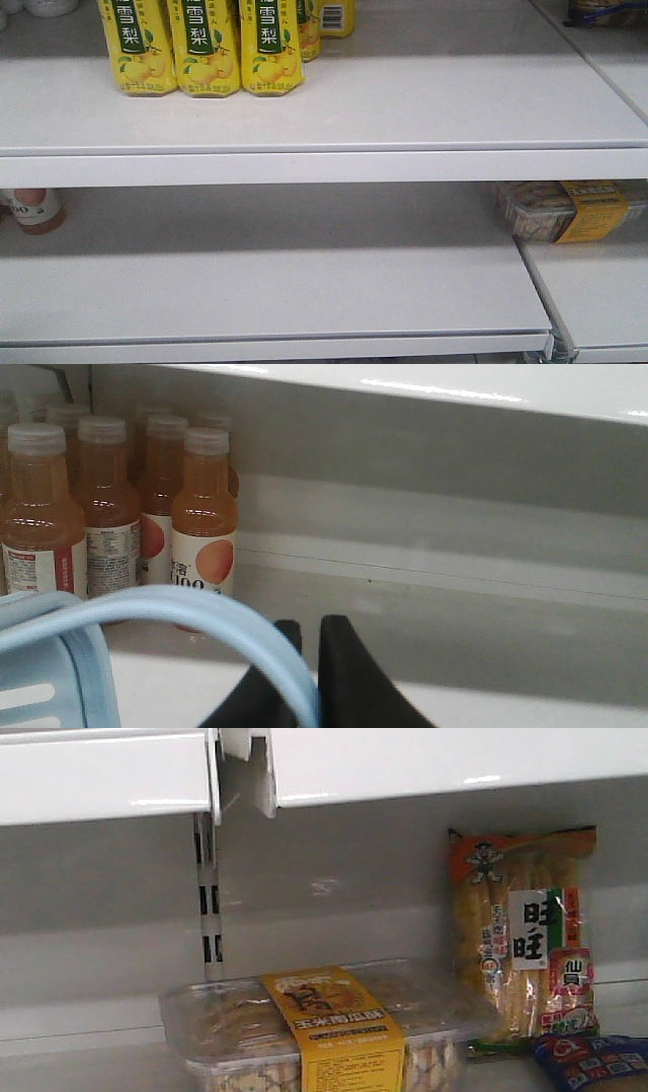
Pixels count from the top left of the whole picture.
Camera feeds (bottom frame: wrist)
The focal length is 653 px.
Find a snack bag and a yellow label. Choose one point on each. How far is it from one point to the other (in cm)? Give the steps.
Snack bag: at (519, 926), depth ~ 58.9 cm
Yellow label: at (333, 1042), depth ~ 44.9 cm
Gap in the image plane ~ 20.8 cm
Depth gap = 58.9 - 44.9 = 14.0 cm
Straight-line distance = sqrt(gap in the image plane**2 + depth gap**2) = sqrt(20.8**2 + 14.0**2) = 25.1 cm
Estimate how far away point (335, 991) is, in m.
0.528
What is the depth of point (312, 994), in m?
0.525
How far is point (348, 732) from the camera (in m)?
0.219
